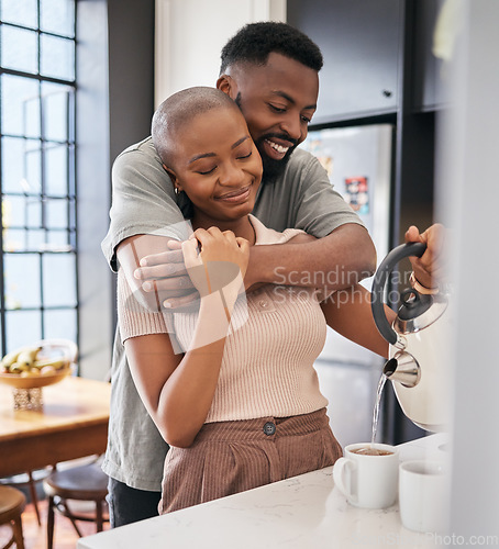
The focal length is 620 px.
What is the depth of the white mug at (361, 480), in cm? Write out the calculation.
Edge pixels: (366, 442), (366, 509)
Real span ≈ 6.7 cm
Span in pixels = 509 - 442 = 67 px
Depth = focal length * real span / span in pixels = 620 * 6.7 / 67 = 62.0 cm
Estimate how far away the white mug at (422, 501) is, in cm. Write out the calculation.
Edge pixels: (422, 460), (422, 532)
Real span ≈ 6.4 cm
Span in pixels = 532 - 460 = 72 px
Depth = focal length * real span / span in pixels = 620 * 6.4 / 72 = 55.1 cm
